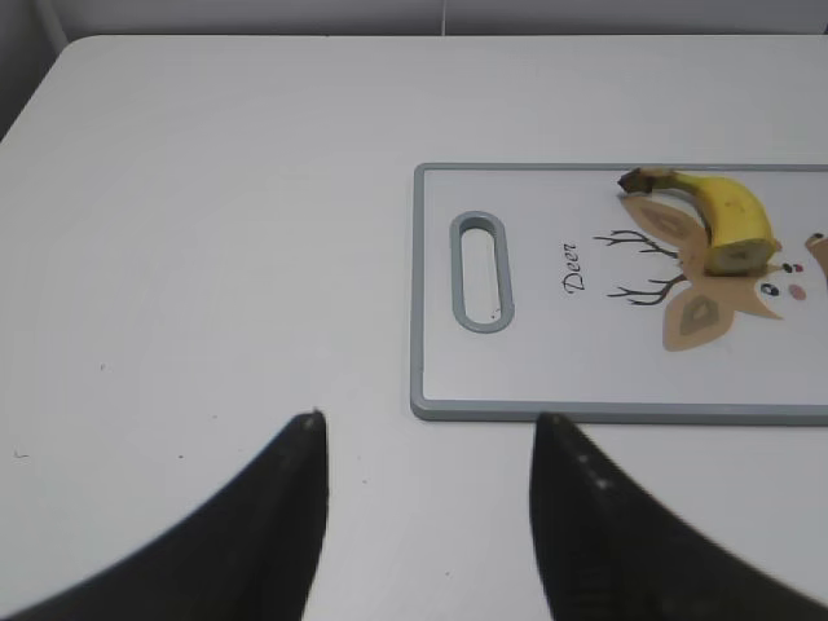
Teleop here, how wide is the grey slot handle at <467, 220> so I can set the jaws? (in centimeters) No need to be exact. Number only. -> 4
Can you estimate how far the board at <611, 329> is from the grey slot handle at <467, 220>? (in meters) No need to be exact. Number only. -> 0.13
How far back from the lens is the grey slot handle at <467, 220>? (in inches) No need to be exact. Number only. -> 19
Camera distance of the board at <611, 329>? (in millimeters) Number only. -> 408
